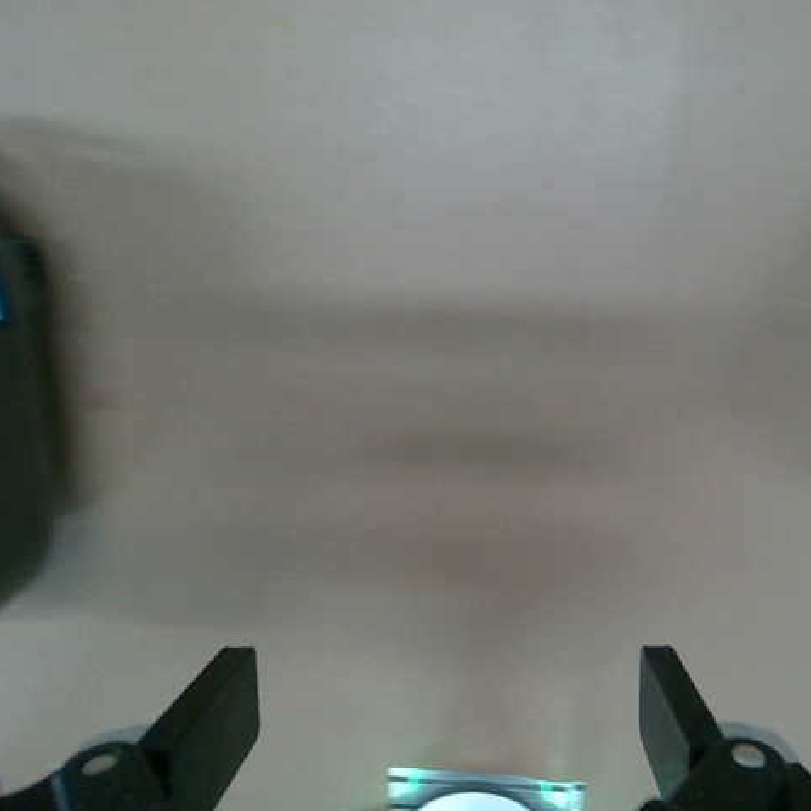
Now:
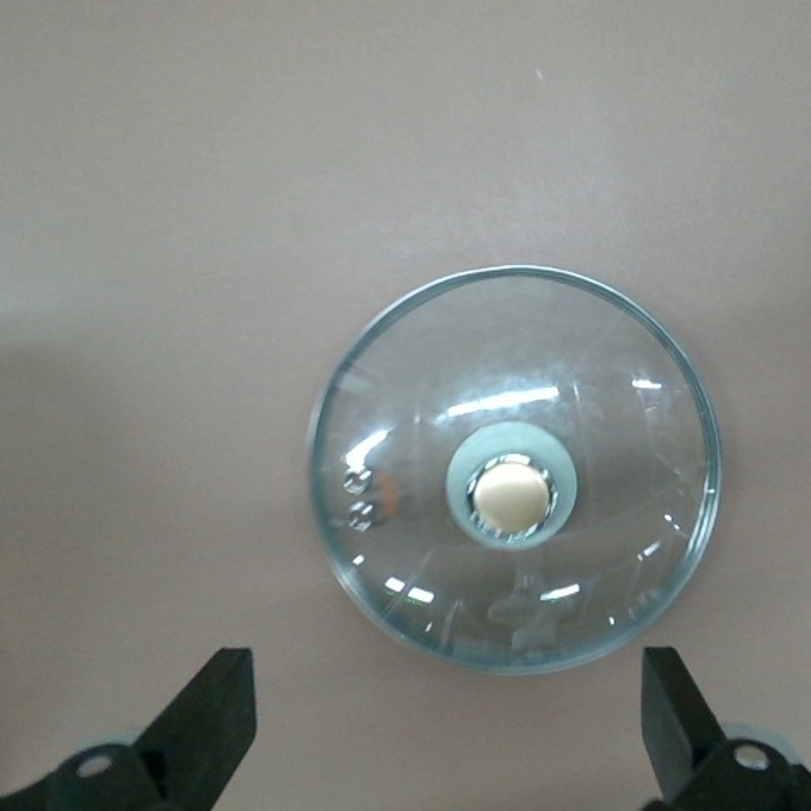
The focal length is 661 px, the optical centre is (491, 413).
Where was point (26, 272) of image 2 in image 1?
[178, 106]
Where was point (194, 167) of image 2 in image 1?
[333, 47]
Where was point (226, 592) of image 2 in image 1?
[302, 394]
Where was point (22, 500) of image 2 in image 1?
[153, 292]
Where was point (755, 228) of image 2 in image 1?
[767, 207]
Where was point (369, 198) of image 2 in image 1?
[473, 109]
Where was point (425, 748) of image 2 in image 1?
[426, 531]
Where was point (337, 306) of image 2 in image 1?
[429, 194]
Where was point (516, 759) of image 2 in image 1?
[489, 550]
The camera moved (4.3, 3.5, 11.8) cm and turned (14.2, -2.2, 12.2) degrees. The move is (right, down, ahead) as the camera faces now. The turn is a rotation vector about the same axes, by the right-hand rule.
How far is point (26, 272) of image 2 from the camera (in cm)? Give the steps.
Same point in image 1: (178, 106)
Lens distortion: small
Corrected for the turn = (178, 106) rotated by (-14.2, 2.2, -12.2) degrees = (191, 353)
Shift in x = 191 - 26 = 165 px
Pixels from centre = 191 - 491 = -300 px
Depth = (focal length · move right - pixels from centre · move ahead) / shift = (661 · 4.3 - (-300) · 11.8) / 165 = (2842.3 - (-3540)) / 165 = 6382.3 / 165 = 38.7 cm
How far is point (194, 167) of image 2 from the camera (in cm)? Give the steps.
Same point in image 1: (333, 47)
Lens distortion: small
Corrected for the turn = (333, 47) rotated by (-14.2, 2.2, -12.2) degrees = (322, 273)
Shift in x = 322 - 194 = 128 px
Pixels from centre = 322 - 491 = -169 px
Depth = (focal length · move right - pixels from centre · move ahead) / shift = (661 · 4.3 - (-169) · 11.8) / 128 = (2842.3 - (-1994.2)) / 128 = 4836.5 / 128 = 37.8 cm
